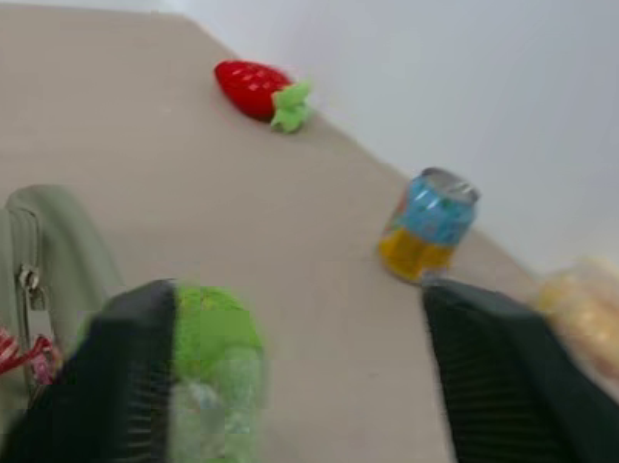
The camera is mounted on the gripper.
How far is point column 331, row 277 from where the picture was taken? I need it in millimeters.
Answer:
501 mm
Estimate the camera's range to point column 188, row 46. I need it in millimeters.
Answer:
809 mm
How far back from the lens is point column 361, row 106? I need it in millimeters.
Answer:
732 mm
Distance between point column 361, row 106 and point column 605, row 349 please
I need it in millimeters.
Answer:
374 mm
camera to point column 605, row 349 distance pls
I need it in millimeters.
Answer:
501 mm
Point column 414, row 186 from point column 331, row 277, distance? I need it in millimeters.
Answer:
101 mm
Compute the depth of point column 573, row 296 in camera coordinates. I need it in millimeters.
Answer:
530 mm
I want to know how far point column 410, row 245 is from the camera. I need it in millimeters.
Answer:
519 mm
